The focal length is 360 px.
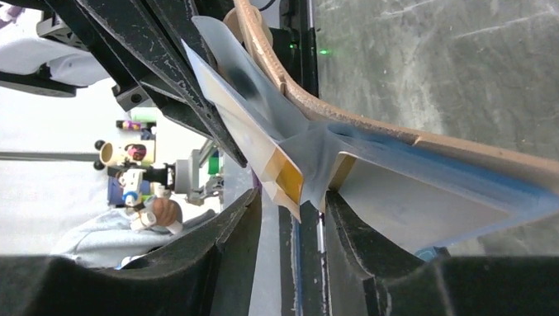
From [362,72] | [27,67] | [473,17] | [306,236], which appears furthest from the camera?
[27,67]

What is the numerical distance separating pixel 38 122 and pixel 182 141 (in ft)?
3.270

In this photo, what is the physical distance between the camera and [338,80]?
348mm

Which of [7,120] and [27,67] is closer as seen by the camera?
[27,67]

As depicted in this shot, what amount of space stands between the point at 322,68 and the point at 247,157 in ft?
0.851

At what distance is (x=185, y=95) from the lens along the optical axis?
0.520ft

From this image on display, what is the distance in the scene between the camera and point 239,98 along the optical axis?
0.433ft

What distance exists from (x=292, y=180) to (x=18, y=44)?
0.364 m

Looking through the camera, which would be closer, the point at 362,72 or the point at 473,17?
the point at 473,17

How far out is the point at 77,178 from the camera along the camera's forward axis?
258.8 centimetres

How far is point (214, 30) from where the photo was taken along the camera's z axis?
0.146 m

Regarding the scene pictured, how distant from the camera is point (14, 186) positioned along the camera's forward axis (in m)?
2.510

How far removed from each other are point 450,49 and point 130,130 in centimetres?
277.3

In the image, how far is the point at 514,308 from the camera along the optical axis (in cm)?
2.9

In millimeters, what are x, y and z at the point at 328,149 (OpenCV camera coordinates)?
(18, -3, 129)

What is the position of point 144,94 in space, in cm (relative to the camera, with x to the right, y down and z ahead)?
(-7.8, -3.7, 21.3)

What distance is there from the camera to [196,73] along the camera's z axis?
0.144m

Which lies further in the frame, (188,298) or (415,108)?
(415,108)

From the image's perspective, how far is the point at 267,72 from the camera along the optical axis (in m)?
0.135

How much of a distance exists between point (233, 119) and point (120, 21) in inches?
2.64

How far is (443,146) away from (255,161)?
0.073 m

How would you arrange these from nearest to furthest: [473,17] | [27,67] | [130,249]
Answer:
[473,17]
[27,67]
[130,249]

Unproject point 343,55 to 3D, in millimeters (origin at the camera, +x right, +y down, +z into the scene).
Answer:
(62, -99, 341)
